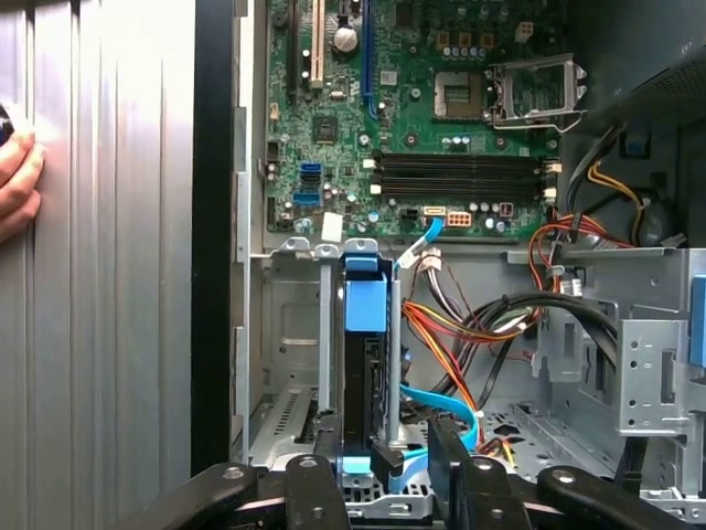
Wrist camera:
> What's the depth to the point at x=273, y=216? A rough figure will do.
14 in.
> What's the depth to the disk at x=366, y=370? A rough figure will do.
9 in.
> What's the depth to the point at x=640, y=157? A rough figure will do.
15 in.
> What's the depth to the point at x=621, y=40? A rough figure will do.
12 in.
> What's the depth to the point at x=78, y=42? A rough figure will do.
15 in.
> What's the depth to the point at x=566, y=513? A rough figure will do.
4 in.
